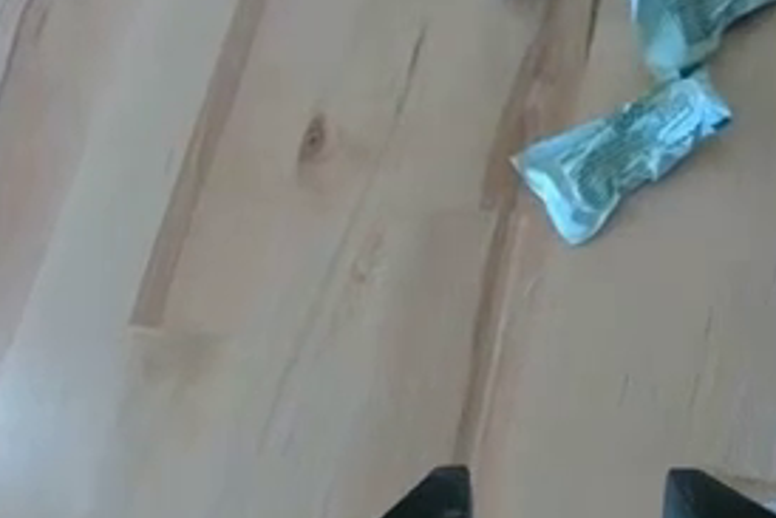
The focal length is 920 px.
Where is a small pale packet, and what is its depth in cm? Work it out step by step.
Location: (582, 168)
Edges: (544, 202), (711, 91)
Size in the image = sqrt((711 - 544)^2 + (202 - 91)^2) = 201 px
Actual size ≈ 5.2 cm
Depth = focal length * actual size / size in the image = 920 * 5.2 / 201 = 23.8 cm
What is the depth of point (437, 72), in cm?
28.0
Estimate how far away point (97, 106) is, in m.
0.32
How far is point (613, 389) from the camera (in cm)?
23.0
